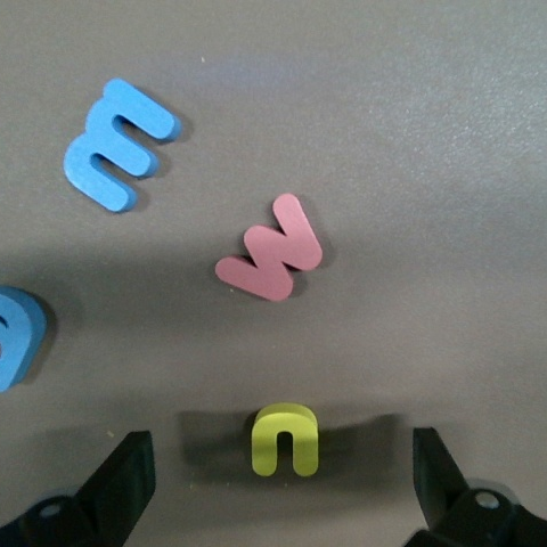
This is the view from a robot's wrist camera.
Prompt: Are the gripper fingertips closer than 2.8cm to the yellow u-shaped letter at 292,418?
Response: Yes

